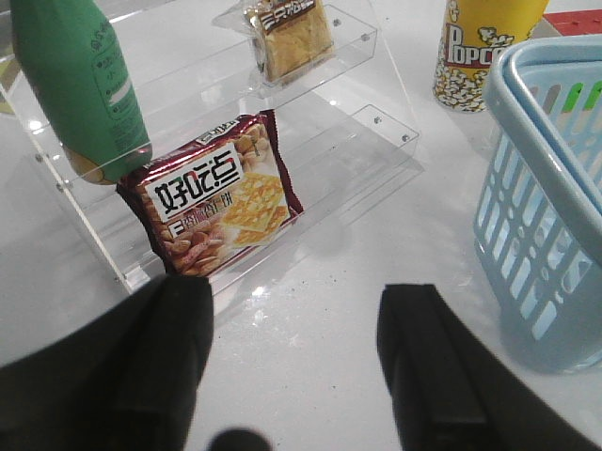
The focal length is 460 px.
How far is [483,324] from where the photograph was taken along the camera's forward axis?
40.2cm

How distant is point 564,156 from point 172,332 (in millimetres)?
259

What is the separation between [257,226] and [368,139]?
209 mm

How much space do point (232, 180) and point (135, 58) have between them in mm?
400

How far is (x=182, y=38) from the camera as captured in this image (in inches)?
28.28

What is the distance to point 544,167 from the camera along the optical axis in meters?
0.276

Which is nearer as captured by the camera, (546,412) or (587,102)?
(546,412)

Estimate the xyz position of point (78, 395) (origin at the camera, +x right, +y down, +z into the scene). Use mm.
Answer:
(-33, 28, 69)

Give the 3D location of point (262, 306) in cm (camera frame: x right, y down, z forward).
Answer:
(-3.5, 9.1, 41.3)

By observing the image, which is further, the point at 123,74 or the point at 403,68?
the point at 403,68

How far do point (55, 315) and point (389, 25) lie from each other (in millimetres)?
618

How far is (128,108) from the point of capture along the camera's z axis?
0.346 metres

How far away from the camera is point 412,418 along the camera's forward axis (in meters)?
0.083

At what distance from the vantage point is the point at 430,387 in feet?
0.257

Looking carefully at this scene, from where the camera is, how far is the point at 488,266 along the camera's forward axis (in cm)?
42.6

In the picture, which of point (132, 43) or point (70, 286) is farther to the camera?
point (132, 43)

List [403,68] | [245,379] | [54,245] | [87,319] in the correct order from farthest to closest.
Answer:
1. [403,68]
2. [54,245]
3. [87,319]
4. [245,379]

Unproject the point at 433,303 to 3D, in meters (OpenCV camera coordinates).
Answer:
(0.029, 0.022, 0.103)

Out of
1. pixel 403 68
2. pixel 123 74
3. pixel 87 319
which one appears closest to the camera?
pixel 123 74

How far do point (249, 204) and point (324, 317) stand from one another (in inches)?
4.71

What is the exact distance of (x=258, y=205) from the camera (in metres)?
0.416

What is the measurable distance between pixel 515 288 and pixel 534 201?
0.089m

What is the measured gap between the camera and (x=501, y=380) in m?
0.080
